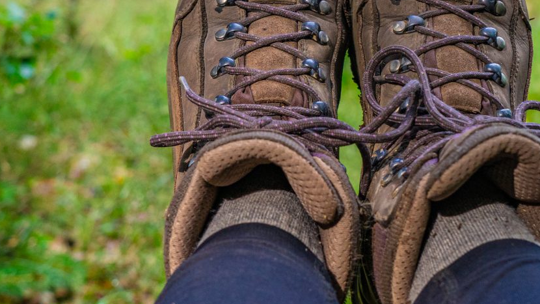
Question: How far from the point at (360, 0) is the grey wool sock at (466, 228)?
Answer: about 21.0 cm

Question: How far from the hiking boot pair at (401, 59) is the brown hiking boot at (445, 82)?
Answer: about 3.3 cm

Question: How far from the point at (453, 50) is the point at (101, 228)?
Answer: about 27.5 cm

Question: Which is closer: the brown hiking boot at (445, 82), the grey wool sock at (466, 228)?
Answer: the grey wool sock

